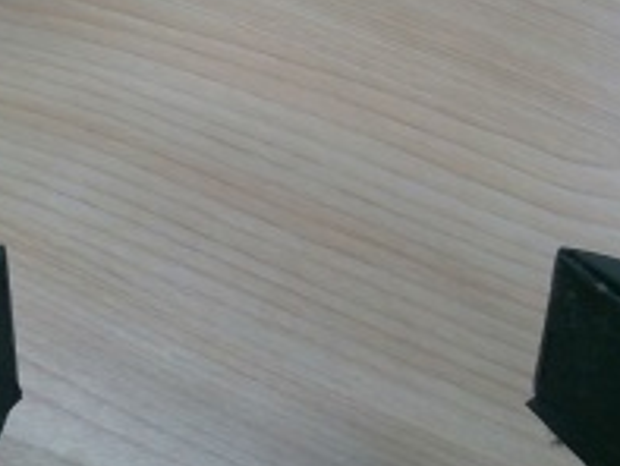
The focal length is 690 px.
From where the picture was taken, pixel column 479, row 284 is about 0.155 m away.
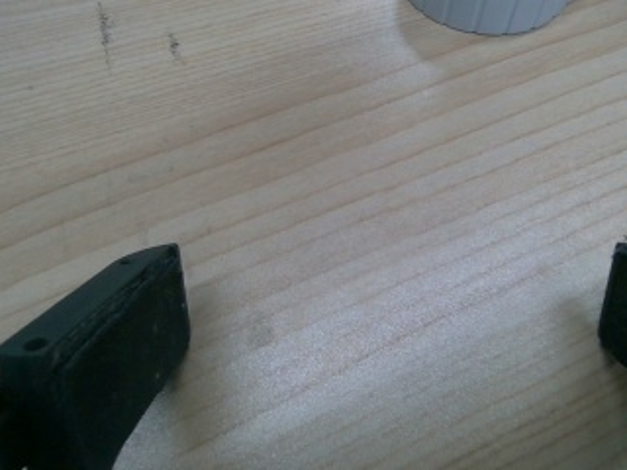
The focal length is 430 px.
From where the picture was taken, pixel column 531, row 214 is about 0.105 m away.
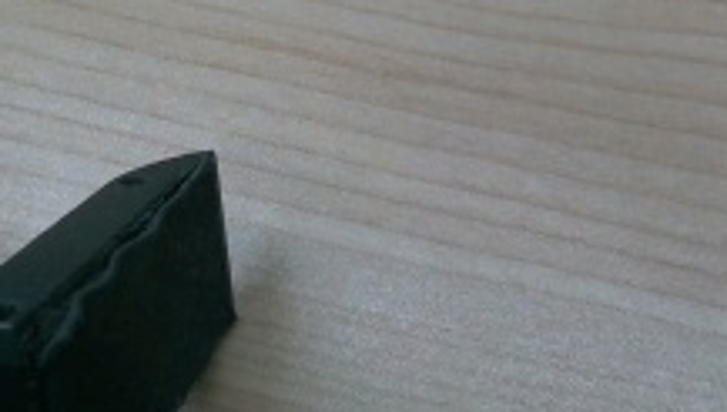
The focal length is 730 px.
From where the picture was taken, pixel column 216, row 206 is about 0.086 m away.
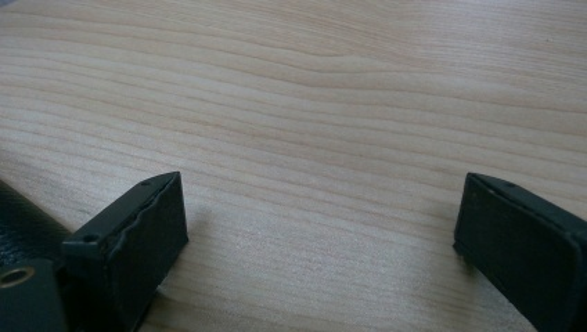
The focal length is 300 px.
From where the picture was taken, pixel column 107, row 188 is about 0.105 m away.
